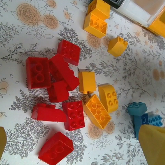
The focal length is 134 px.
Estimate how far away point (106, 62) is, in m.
0.315
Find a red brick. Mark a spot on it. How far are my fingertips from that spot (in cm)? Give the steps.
Where the fingertips would meet: pixel (72, 131), depth: about 9.4 cm
Red brick: pixel (56, 148), depth: about 20.2 cm
Forward = object depth - fingertip depth = 20.2 - 9.4 = 10.8 cm
Right of the fingertips: about -2.2 cm
Down from the fingertips: about 6.5 cm
Straight-line distance = sqrt(forward^2 + right^2 + down^2) = sqrt(10.8^2 + (-2.2)^2 + 6.5^2) = 12.8 cm
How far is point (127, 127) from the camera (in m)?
0.326
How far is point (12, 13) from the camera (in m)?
0.218
